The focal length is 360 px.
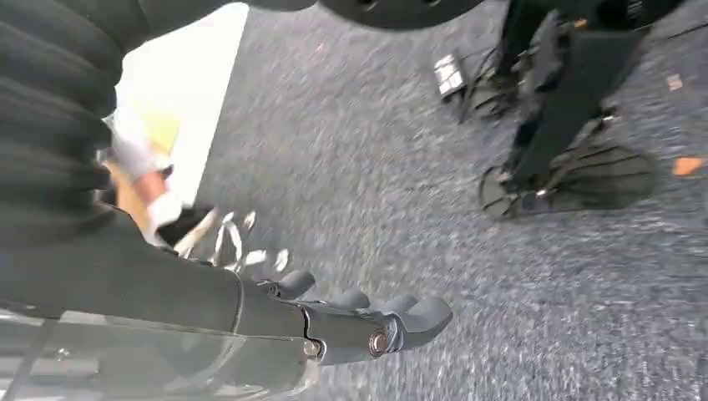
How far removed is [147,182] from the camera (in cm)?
104.7

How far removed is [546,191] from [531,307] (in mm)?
207

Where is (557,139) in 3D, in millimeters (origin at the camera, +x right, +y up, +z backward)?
(253, 80, -448)

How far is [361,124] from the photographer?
1086mm

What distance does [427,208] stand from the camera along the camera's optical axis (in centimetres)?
84.6

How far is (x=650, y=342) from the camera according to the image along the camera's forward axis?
52.3cm

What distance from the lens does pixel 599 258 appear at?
597 mm

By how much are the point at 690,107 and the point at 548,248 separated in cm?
31.6

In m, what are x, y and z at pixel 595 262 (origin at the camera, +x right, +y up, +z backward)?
(0.402, -0.099, -0.598)

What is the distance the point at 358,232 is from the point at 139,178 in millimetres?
658

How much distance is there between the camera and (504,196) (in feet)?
2.35

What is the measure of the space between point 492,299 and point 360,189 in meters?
0.46

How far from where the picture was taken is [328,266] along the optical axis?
0.98m

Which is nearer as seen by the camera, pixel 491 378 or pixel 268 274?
pixel 491 378

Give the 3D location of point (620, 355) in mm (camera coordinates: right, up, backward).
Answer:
(403, -231, -541)

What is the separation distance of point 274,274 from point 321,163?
0.37 m

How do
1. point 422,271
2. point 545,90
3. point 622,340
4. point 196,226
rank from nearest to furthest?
point 545,90, point 622,340, point 422,271, point 196,226

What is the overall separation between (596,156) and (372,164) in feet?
1.73

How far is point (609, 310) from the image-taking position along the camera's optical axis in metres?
0.57

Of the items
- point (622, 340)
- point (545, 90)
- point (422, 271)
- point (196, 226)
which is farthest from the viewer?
point (196, 226)

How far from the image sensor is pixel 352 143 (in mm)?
1080

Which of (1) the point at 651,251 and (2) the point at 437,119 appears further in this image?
(2) the point at 437,119
